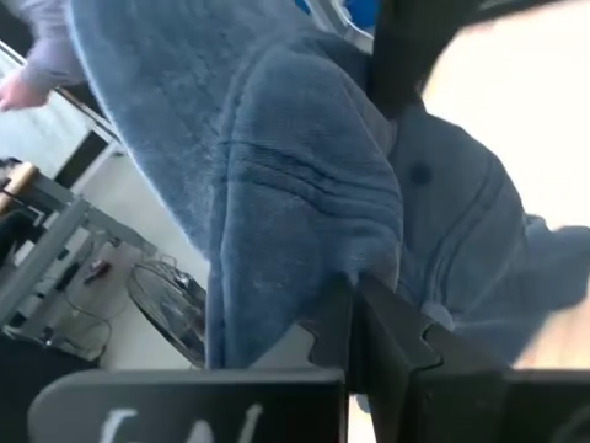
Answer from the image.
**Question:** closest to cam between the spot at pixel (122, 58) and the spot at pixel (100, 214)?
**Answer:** spot at pixel (122, 58)

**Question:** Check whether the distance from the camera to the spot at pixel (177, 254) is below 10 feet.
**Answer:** yes

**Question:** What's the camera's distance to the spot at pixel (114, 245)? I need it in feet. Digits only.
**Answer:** 10.0

